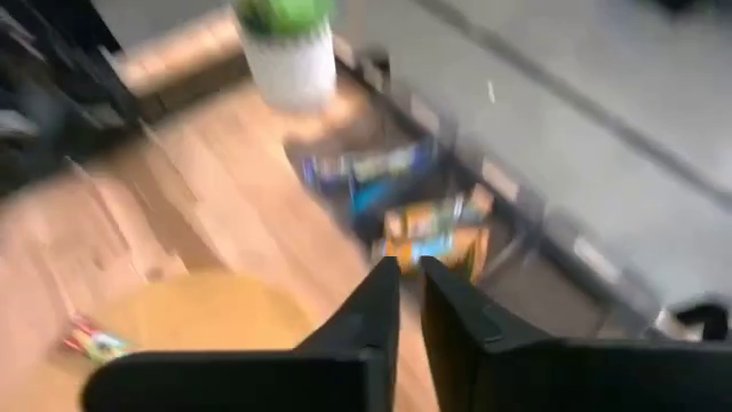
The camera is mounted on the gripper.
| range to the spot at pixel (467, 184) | 50.0 cm |
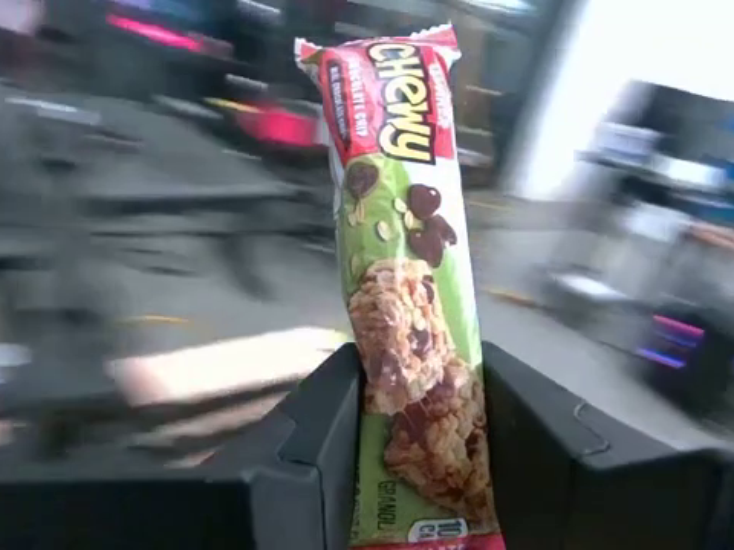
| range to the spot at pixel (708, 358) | 225.5 cm |
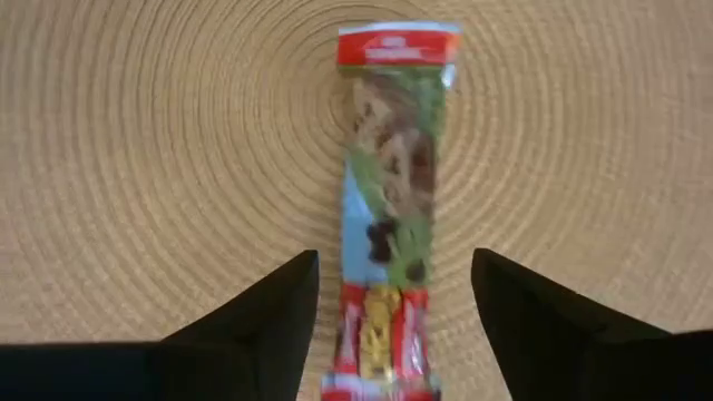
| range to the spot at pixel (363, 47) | 12.6 cm |
